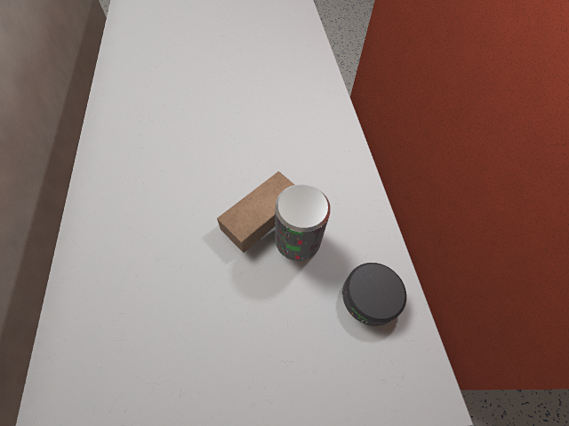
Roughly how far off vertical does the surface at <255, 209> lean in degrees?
Around 90 degrees.
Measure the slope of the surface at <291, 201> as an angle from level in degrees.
Around 0 degrees.
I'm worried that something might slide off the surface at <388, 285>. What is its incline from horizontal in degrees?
Around 0 degrees.
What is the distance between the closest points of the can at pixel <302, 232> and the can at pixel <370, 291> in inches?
Around 2.4 inches.
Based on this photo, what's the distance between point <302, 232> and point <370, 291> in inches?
Around 5.2 inches.
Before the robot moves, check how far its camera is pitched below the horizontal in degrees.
Around 60 degrees.
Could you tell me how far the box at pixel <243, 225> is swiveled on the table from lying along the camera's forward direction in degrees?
Around 43 degrees.
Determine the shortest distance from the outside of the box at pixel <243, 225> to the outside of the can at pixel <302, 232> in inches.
Around 0.3 inches.
